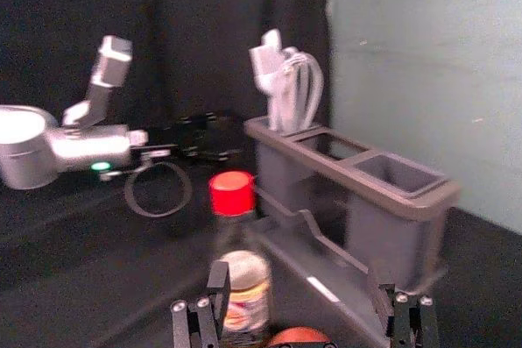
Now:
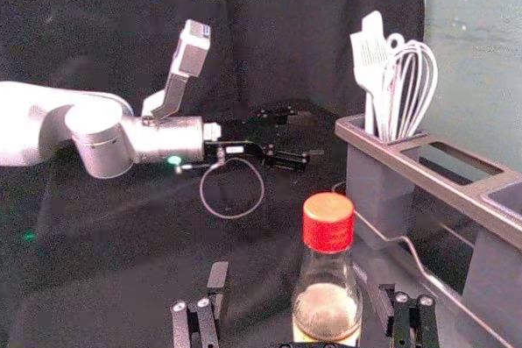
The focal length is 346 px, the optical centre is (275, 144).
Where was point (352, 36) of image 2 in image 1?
[253, 50]
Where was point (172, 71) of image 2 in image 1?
[94, 82]
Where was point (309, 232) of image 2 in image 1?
[217, 202]
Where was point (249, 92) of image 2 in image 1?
[175, 104]
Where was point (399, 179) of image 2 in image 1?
[300, 165]
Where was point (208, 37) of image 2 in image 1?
[128, 51]
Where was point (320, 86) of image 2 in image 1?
[244, 96]
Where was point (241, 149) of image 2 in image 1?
[166, 152]
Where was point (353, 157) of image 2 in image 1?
[262, 151]
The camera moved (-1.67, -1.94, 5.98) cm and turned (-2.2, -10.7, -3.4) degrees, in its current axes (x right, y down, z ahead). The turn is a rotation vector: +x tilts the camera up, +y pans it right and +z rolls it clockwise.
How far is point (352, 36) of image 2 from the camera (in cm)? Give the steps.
Same point in image 1: (253, 50)
Lens distortion: small
Corrected for the turn = (253, 50) rotated by (2.2, 10.7, 3.4) degrees = (324, 36)
Parallax in x = 324 - 352 = -28 px
Pixels from centre = 324 - 275 = 49 px
Depth = (focal length * move right - pixels from centre * move ahead) / parallax = (346 * (-1.67) - 49 * 5.98) / (-28) = (-577.82 - 293.02) / (-28) = -870.84 / (-28) = 31.1 cm
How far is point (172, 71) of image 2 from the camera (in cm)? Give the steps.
Same point in image 1: (94, 82)
Lens distortion: small
Corrected for the turn = (94, 82) rotated by (2.2, 10.7, 3.4) degrees = (173, 65)
Parallax in y = 65 - 71 = -6 px, too small to triangulate
Depth by eye ~ 34.8 cm
